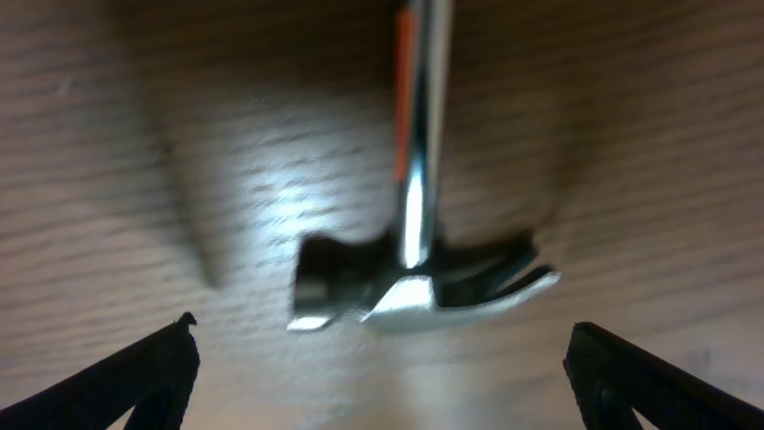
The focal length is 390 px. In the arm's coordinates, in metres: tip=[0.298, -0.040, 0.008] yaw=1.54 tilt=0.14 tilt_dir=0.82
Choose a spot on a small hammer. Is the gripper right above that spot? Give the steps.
Small hammer: pixel (407, 284)
Going straight down, the gripper lands at: (373, 319)
Error right in the picture ≈ 0.010 m
Error up in the picture ≈ 0.011 m
Picture right, in the arm's axes = (cos(yaw), sin(yaw)) = (cos(1.54), sin(1.54)) = (0.031, 1.000)
Picture up, in the arm's axes = (-sin(yaw), cos(yaw)) = (-1.000, 0.031)
Move = error right × picture right + error up × picture up = 0.010 × (0.031, 1.000) + 0.011 × (-1.000, 0.031) = (-0.011, 0.010) m
Target = tip + move = (0.298, -0.040) + (-0.011, 0.010) = (0.287, -0.030) m
Distance to move = √((-0.011)² + 0.010²) = 0.015 m
Lined up (within 0.02 m)? 0.015 < 0.02, so yes
